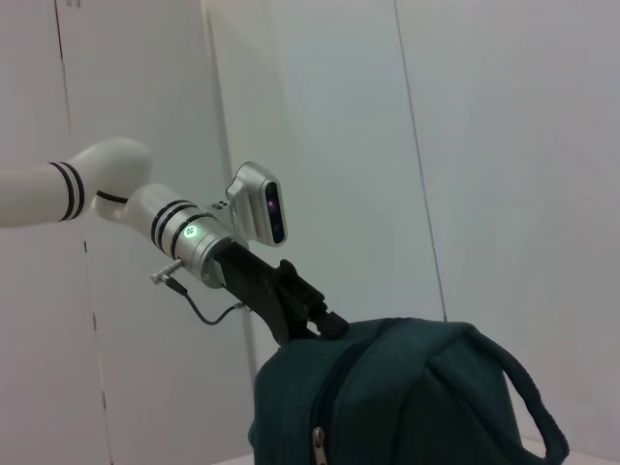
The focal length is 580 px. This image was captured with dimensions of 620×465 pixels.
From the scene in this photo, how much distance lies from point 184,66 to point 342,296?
0.911m

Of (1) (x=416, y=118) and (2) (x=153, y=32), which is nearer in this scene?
(1) (x=416, y=118)

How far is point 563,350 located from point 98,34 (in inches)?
55.56

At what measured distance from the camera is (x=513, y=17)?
646mm

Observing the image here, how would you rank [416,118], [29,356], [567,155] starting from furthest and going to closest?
[29,356], [416,118], [567,155]

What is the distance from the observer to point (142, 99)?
1573mm

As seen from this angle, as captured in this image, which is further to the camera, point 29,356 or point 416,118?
point 29,356

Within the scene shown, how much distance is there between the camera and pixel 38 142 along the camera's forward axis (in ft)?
4.869

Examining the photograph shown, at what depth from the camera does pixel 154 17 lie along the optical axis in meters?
1.614

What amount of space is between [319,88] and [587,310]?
61.5cm

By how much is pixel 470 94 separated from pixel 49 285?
3.802ft

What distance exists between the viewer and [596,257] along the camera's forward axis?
590 millimetres

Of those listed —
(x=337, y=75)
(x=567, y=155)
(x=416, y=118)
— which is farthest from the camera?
(x=337, y=75)

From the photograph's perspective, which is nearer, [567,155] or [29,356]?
[567,155]

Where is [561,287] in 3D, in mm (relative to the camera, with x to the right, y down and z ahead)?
(261, 55, 630)

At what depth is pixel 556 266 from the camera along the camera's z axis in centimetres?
63.2

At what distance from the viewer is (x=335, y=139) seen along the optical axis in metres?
1.007

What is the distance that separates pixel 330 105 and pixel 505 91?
1.306 feet

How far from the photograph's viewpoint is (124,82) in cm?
156.5

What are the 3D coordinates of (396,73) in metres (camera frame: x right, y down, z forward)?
(0.114, -0.231, 0.839)

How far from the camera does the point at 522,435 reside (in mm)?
692

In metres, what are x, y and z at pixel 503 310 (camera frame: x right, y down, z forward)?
(0.223, 0.090, 0.705)

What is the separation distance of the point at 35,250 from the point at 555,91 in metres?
1.275
